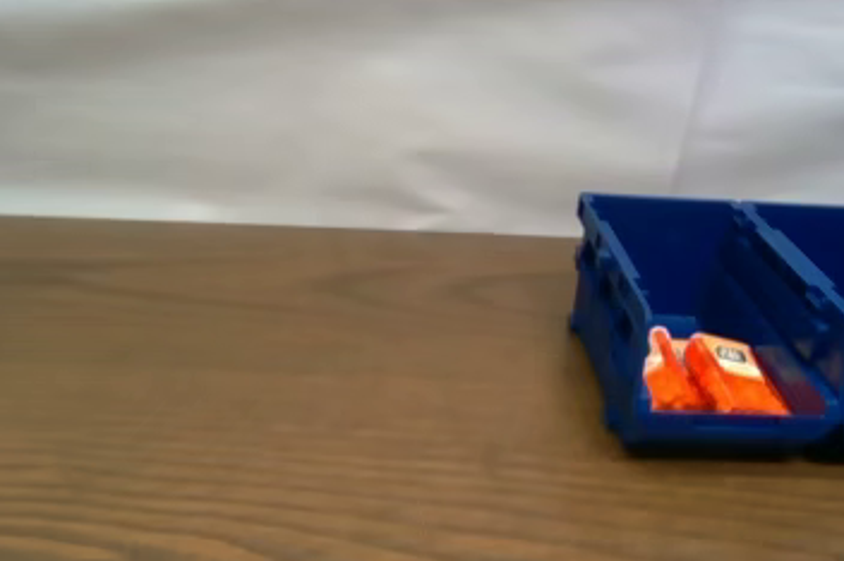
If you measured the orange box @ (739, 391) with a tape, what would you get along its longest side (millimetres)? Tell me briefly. Estimated 48 mm.
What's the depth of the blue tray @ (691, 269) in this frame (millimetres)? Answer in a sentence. It's roughly 473 mm from the lens.
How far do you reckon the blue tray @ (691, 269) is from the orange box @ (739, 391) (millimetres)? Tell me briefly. About 117 mm apart.
